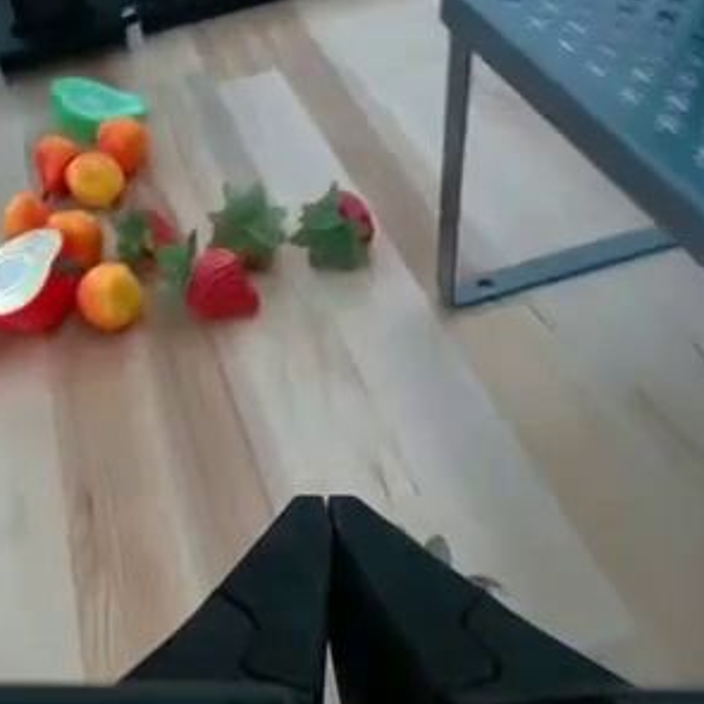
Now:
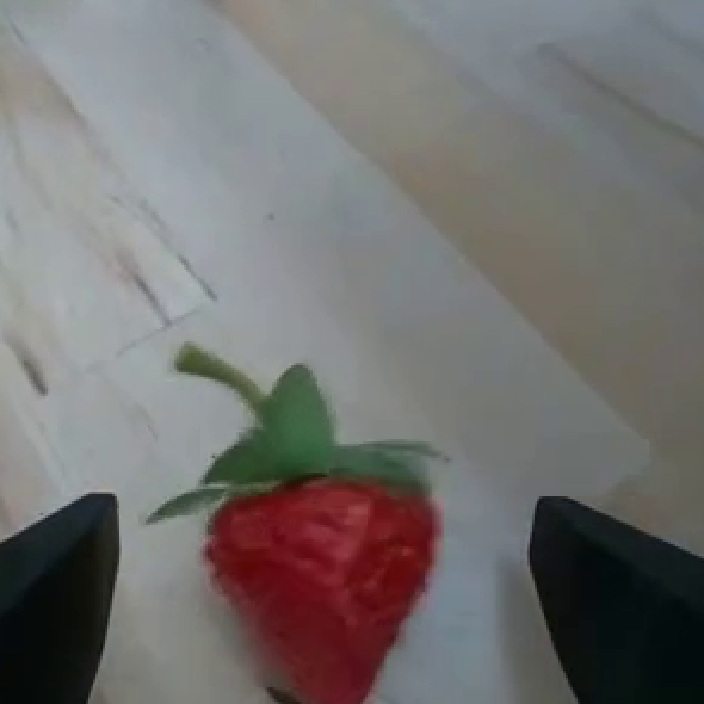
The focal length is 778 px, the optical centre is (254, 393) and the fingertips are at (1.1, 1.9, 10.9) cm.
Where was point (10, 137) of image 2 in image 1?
[323, 385]
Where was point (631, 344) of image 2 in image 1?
[640, 571]
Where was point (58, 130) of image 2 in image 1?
[350, 386]
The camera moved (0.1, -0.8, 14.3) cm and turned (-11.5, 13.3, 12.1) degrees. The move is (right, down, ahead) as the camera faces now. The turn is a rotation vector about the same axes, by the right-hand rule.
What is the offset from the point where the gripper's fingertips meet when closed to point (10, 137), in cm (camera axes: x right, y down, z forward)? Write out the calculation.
In image 1: (323, 385)
Lens distortion: small
With the camera's turn undone = (323, 385) rotated by (11.5, -13.3, -12.1) degrees = (121, 231)
Disparity in x = 121 − 10 = 111 px
Pixels from centre = 121 − 254 = -133 px
Depth = (focal length × move right − pixels from centre × move ahead) / disparity = (778 × 0.1 − (-133) × 14.3) / 111 = (77.8 − (-1901.9)) / 111 = 1979.7 / 111 = 17.8 cm
Right of the camera = (x − centre x) × depth / focal length = (10 − 254) × 17.8 / 778 = -5.6 cm
Down from the camera = (y − centre y) × depth / focal length = (137 − 393) × 17.8 / 778 = -5.9 cm
From the fingertips = (right, down, depth) − fingertips = (-5.6, -5.9, 17.8) − (1.1, 1.9, 10.9) = (-6.7, -7.8, 6.9) cm
If I closed now, would that point be between the fingertips? no
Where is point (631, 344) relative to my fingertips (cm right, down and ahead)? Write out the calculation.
In image 1: (640, 571)
Lens distortion: small
With the camera's turn undone = (640, 571) rotated by (11.5, -13.3, -12.1) degrees = (441, 346)
Disparity in x = 441 − 631 = -190 px
Pixels from centre = 441 − 254 = 187 px
Depth = (focal length × move right − pixels from centre × move ahead) / disparity = (778 × 0.1 − 187 × 14.3) / (-190) = (77.8 − 2674.1) / (-190) = -2596.3 / (-190) = 13.7 cm
Right of the camera = (x − centre x) × depth / focal length = (631 − 254) × 13.7 / 778 = 6.6 cm
Down from the camera = (y − centre y) × depth / focal length = (344 − 393) × 13.7 / 778 = -0.9 cm
From the fingertips = (right, down, depth) − fingertips = (6.6, -0.9, 13.7) − (1.1, 1.9, 10.9) = (5.5, -2.8, 2.8) cm
If I closed now, would that point be between the fingertips? no
